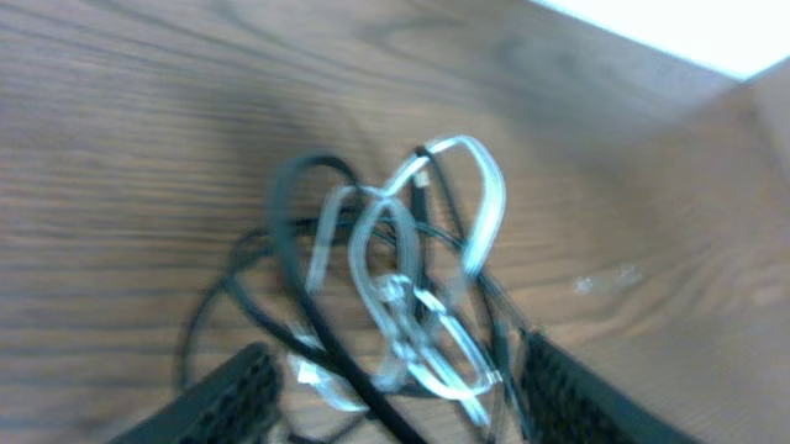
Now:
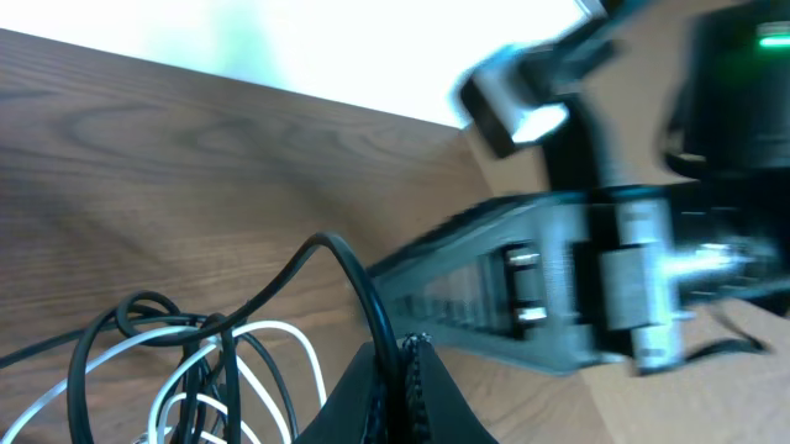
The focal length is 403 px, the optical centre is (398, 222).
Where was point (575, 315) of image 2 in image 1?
out of view
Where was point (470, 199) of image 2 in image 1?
[753, 180]
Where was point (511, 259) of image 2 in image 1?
out of view
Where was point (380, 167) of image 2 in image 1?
[629, 111]
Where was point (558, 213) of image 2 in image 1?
out of view
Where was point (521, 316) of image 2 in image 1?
out of view
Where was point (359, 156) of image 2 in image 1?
[600, 91]
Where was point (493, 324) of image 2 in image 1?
moved
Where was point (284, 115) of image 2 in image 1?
[504, 18]
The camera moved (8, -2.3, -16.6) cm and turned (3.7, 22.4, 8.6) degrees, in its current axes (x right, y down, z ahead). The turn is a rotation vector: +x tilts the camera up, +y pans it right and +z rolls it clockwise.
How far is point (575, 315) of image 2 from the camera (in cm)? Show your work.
Same point in image 1: out of view, so can't triangulate
Depth ~ 13.9 cm
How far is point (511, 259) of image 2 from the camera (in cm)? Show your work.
Same point in image 1: out of view, so can't triangulate
Depth ~ 14.3 cm
